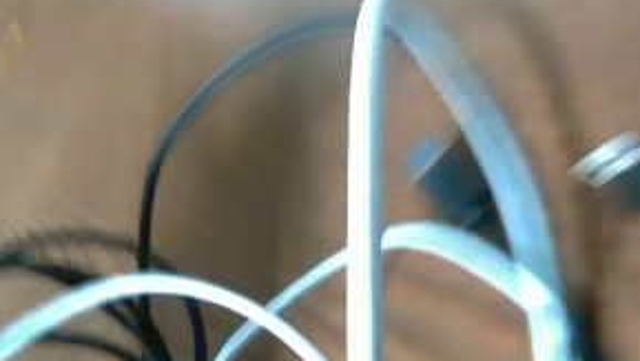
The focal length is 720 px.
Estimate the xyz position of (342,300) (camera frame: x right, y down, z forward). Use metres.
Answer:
(0.008, 0.039, 0.233)

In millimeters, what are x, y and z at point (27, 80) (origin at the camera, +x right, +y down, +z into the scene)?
(-300, -102, 755)

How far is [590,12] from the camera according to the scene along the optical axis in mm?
199

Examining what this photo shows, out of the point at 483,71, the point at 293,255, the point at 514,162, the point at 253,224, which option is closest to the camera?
the point at 514,162

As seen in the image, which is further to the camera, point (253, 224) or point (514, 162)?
point (253, 224)

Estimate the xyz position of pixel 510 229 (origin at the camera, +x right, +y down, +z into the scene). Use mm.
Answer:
(51, 13, 190)

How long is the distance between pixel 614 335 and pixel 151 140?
315mm

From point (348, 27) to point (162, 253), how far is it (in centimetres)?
14.2

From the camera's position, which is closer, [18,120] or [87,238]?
[87,238]

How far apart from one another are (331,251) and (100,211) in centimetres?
23.7

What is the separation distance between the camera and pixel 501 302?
7.21 inches

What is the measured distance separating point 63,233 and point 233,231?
219 mm

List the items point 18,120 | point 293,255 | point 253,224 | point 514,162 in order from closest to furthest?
point 514,162 → point 293,255 → point 253,224 → point 18,120

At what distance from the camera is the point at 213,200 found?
1.086 feet

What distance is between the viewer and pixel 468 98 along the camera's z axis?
22.4cm

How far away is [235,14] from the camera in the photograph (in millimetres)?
396

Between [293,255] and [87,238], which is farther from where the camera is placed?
[87,238]

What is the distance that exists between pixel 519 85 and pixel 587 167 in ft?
0.131

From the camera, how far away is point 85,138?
521 mm

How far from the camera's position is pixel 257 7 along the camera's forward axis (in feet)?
1.230

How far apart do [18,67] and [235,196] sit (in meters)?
0.594

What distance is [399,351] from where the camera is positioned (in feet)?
0.667

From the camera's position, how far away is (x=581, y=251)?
171 millimetres
